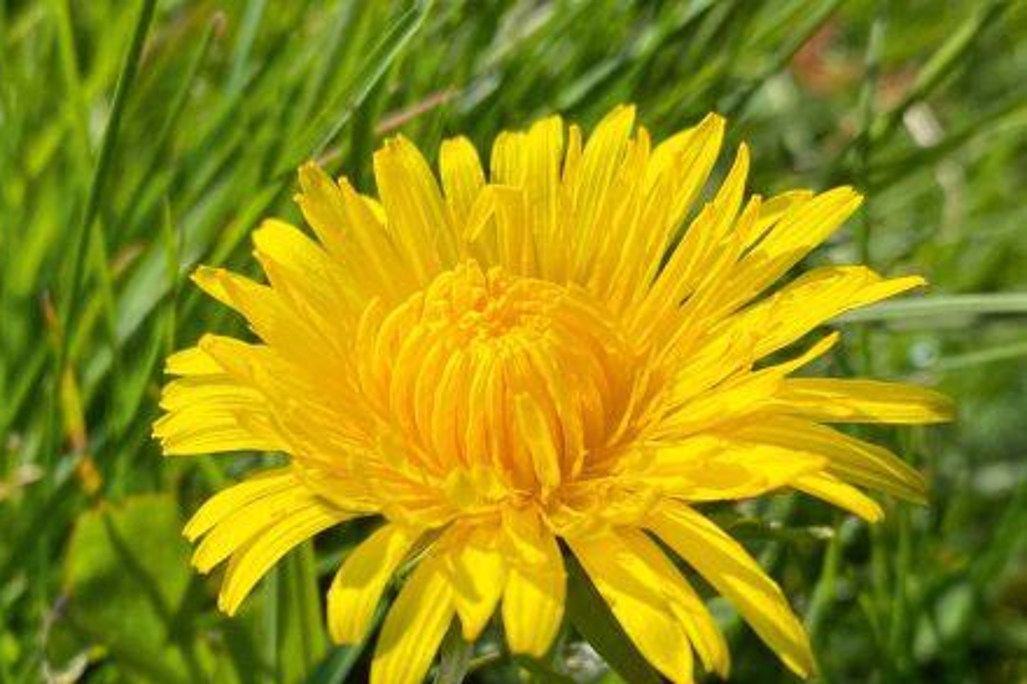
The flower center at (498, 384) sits 12 cm from the camera.
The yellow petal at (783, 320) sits 12 cm from the camera.
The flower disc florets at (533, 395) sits 12 cm from the camera.
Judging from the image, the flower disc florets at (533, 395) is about 4 cm long.
